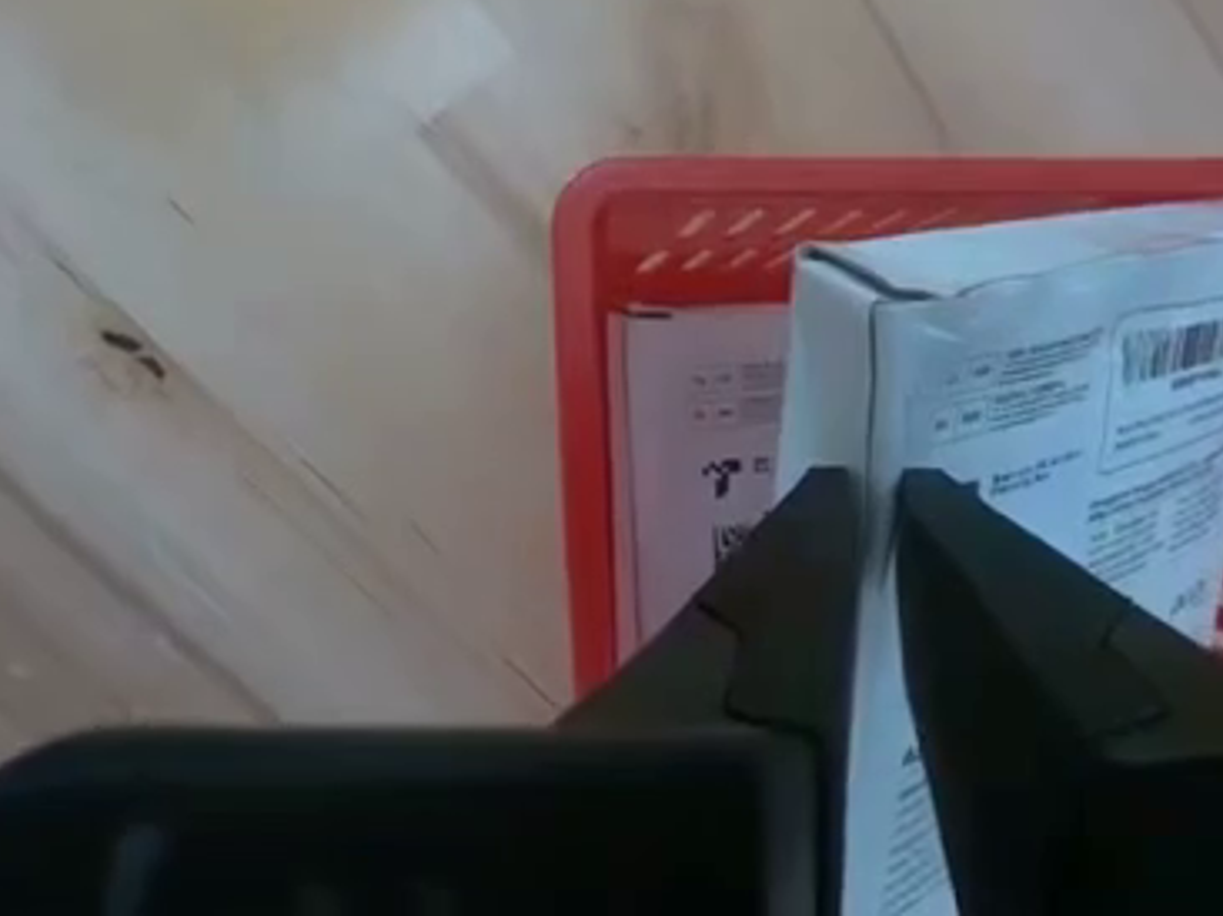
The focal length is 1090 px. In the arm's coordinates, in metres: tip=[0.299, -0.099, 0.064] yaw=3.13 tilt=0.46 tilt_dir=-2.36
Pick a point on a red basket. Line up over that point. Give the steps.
Red basket: pixel (700, 215)
Spot straight below the gripper: (739, 439)
Error right in the image ≈ -0.009 m
Error up in the image ≈ 0.030 m
Image right, in the arm's axes = (cos(yaw), sin(yaw)) = (cos(3.13), sin(3.13)) = (-1.000, 0.012)
Image up, in the arm's axes = (-sin(yaw), cos(yaw)) = (-0.012, -1.000)
Move = error right * image right + error up * image up = -0.009 * (-1.000, 0.012) + 0.030 * (-0.012, -1.000) = (0.009, -0.030) m
New position = tip + move = (0.299, -0.099) + (0.009, -0.030) = (0.308, -0.129) m
Distance to move = sqrt(0.009^2 + (-0.030)^2) = 0.031 m
Lined up before moving (within 0.02 m)? 0.031 >= 0.02, so no
